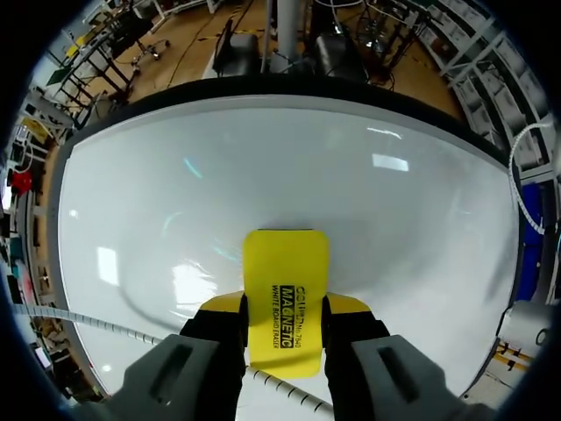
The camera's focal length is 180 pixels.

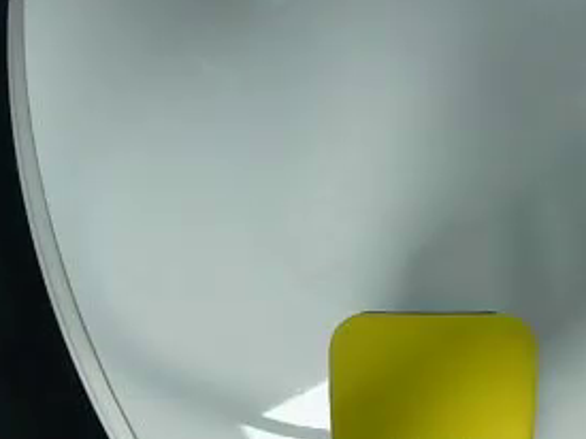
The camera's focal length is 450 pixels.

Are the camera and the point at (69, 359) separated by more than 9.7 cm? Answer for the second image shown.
yes

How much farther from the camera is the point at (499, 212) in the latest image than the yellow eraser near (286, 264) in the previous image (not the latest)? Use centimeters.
6.9

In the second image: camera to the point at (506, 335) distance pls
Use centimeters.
8.7

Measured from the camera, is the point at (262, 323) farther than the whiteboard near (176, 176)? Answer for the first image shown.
no

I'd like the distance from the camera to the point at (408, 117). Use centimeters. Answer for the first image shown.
13.9

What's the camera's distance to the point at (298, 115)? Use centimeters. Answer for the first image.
13.7

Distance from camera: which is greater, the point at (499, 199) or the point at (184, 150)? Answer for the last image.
point at (184, 150)

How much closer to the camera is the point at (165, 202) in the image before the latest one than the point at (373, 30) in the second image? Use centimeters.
5.6

